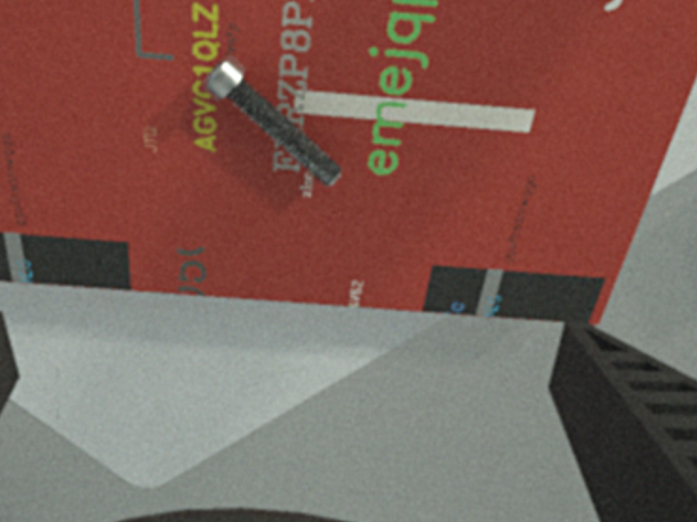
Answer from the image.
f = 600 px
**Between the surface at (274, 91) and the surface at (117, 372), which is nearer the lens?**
the surface at (274, 91)

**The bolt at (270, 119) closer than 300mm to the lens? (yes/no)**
yes

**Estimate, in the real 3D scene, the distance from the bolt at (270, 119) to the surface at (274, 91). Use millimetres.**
10mm

